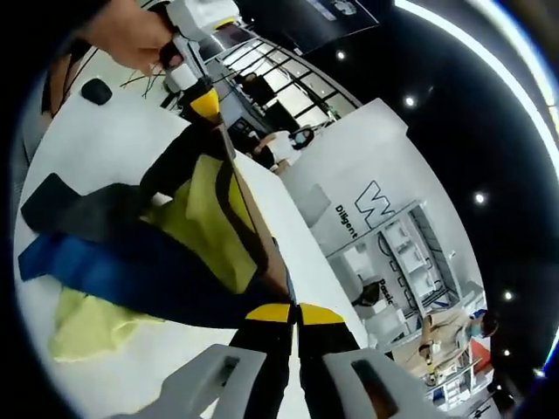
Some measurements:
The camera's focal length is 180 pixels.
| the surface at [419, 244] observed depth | 2.17 meters |
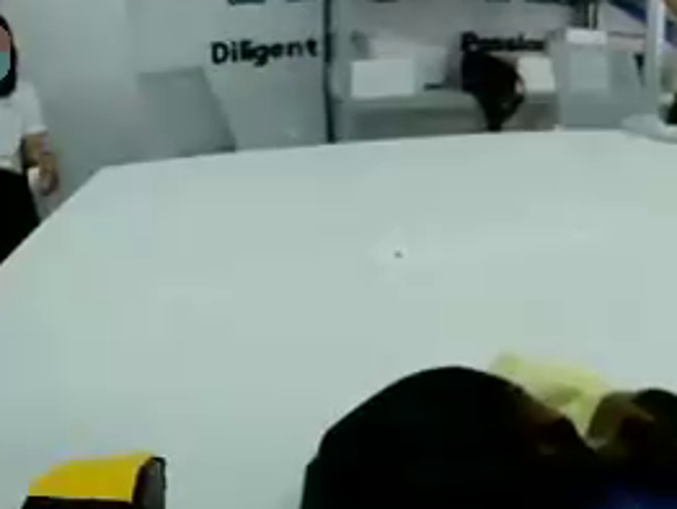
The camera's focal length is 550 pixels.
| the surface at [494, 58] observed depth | 2.21 meters |
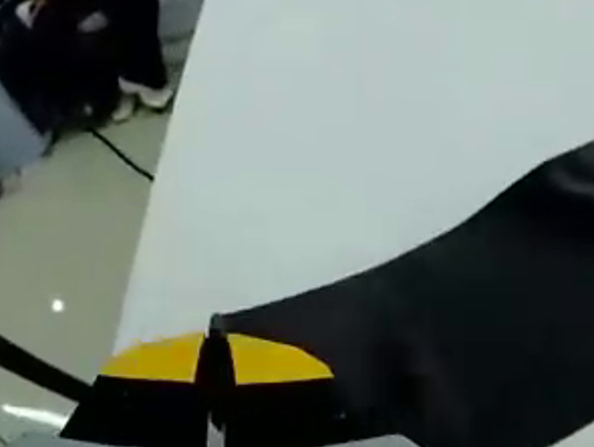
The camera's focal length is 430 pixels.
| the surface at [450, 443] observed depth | 0.14 meters |
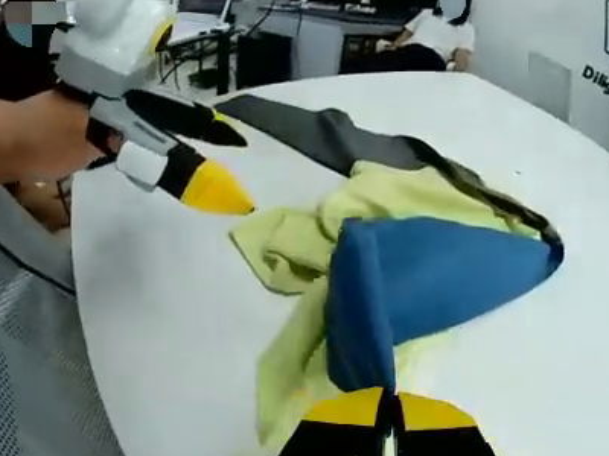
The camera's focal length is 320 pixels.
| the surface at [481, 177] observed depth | 0.40 meters |
